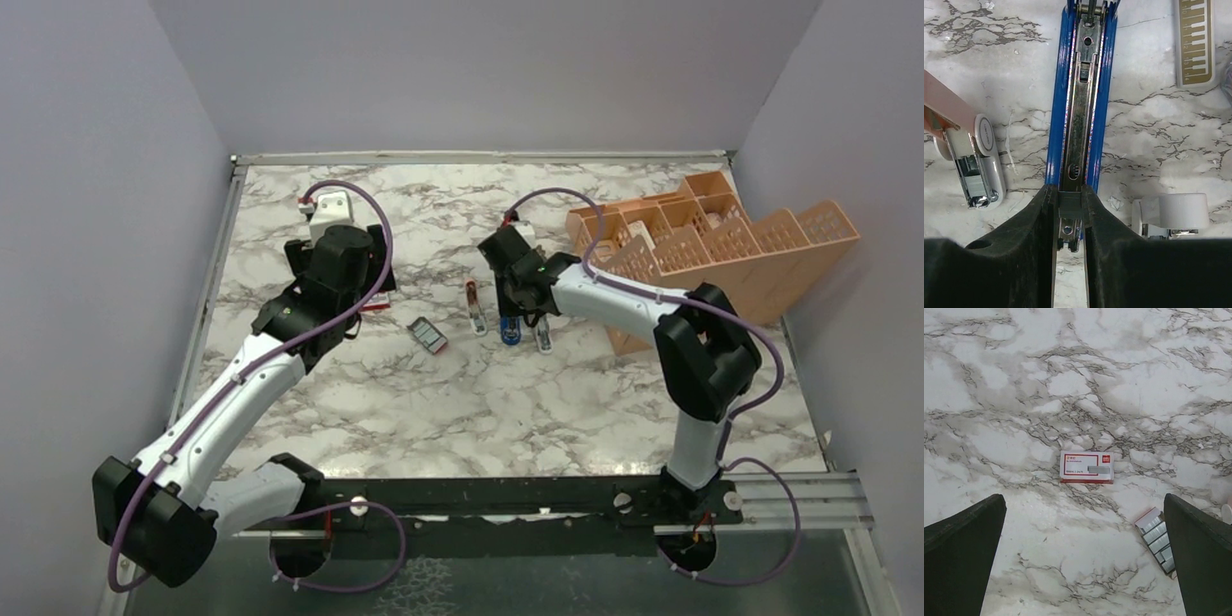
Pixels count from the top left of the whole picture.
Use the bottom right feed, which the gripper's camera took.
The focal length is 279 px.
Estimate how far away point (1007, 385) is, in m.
0.381
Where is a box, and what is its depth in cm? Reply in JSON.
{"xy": [1086, 467], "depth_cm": 34.8}
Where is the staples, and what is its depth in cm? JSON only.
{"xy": [1156, 538], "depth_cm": 34.6}
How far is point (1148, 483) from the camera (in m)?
0.366
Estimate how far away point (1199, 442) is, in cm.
38.3
